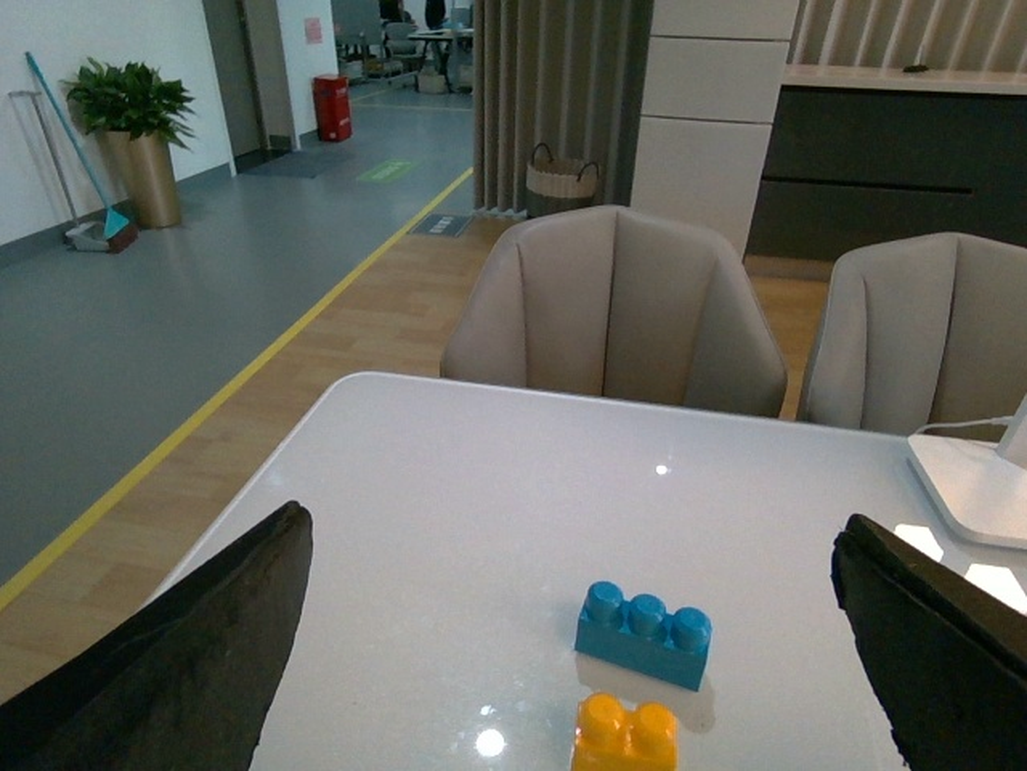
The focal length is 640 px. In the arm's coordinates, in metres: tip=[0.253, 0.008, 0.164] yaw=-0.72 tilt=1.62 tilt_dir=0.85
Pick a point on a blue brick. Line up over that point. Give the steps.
Blue brick: at (644, 635)
Going straight down, the gripper lands: below the image
Gap right in the image ≈ 0.092 m
Gap up in the image ≈ 0.241 m
Image right, in the arm's axes = (cos(yaw), sin(yaw)) = (cos(-0.72), sin(-0.72)) = (0.752, -0.659)
Image up, in the arm's axes = (-sin(yaw), cos(yaw)) = (0.659, 0.752)
Move = gap right * image right + gap up * image up = 0.092 * (0.752, -0.659) + 0.241 * (0.659, 0.752) = (0.228, 0.121) m
Goal = tip + move = (0.253, 0.008) + (0.228, 0.121) = (0.481, 0.129) m
Length of the move = sqrt(0.228^2 + 0.121^2) = 0.258 m
Lined up before the move (within 0.02 m)? 0.258 >= 0.02, so no
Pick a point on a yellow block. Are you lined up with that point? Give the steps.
Yellow block: at (625, 733)
Going straight down, the gripper lands: below the image
Gap right in the image ≈ 0.065 m
Gap up in the image ≈ 0.165 m
Image right, in the arm's axes = (cos(yaw), sin(yaw)) = (cos(-0.72), sin(-0.72)) = (0.752, -0.659)
Image up, in the arm's axes = (-sin(yaw), cos(yaw)) = (0.659, 0.752)
Move = gap right * image right + gap up * image up = 0.065 * (0.752, -0.659) + 0.165 * (0.659, 0.752) = (0.158, 0.081) m
Goal = tip + move = (0.253, 0.008) + (0.158, 0.081) = (0.411, 0.089) m
Length of the move = sqrt(0.158^2 + 0.081^2) = 0.178 m
Lined up (within 0.02 m)? 0.178 >= 0.02, so no
